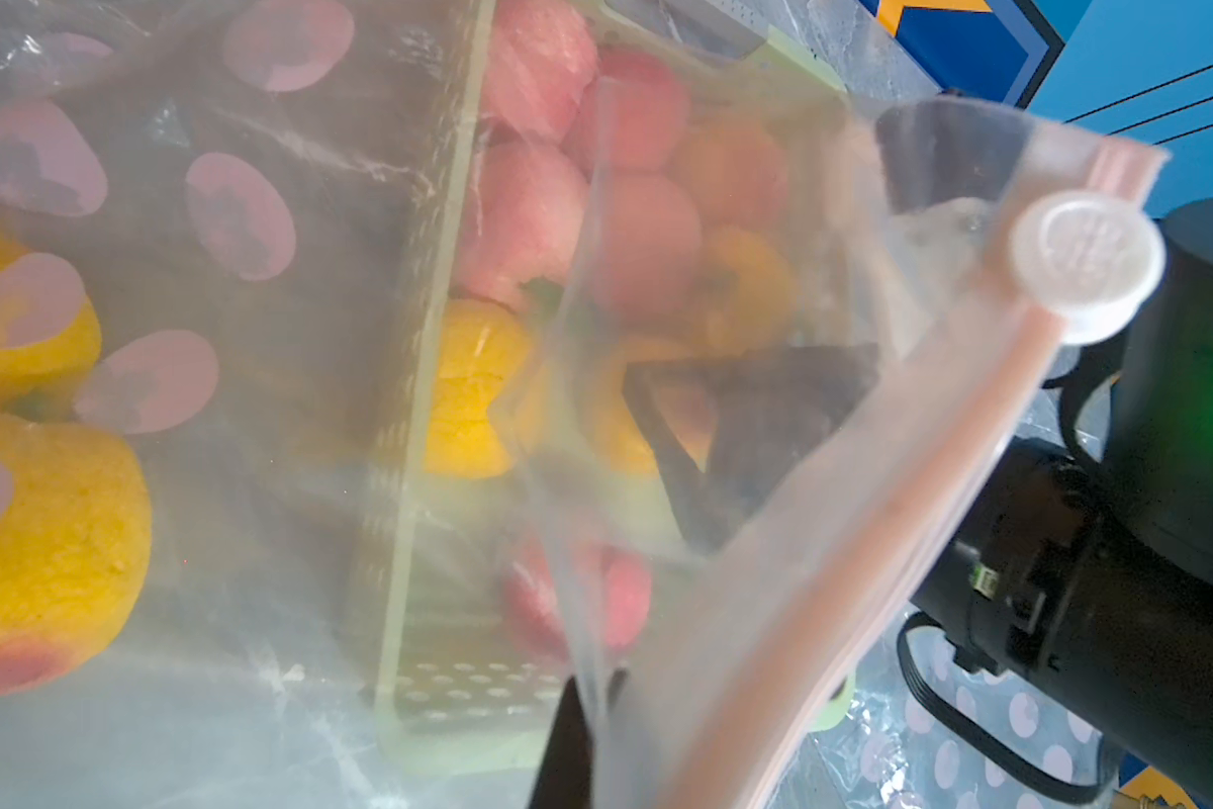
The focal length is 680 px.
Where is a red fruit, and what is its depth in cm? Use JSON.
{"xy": [542, 55], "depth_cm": 28.2}
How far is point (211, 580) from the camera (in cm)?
23.8
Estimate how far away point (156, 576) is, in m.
0.229
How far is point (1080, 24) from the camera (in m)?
0.558
